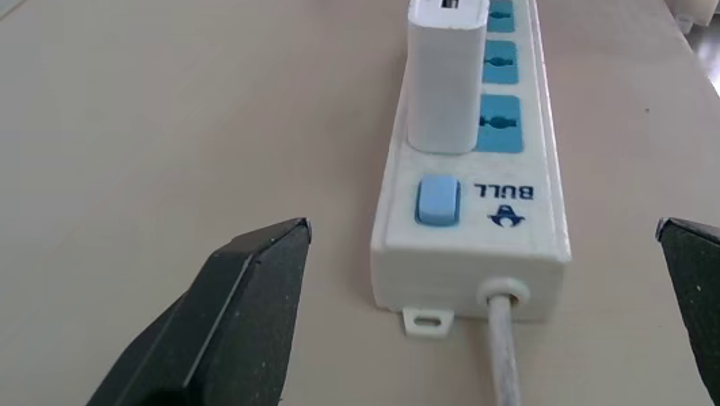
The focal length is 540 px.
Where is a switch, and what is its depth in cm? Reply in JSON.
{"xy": [435, 201], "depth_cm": 15.9}
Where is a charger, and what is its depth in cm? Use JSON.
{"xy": [446, 61], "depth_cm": 15.5}
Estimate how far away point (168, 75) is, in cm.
26.7
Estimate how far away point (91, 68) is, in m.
0.27
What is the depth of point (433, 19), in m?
0.15
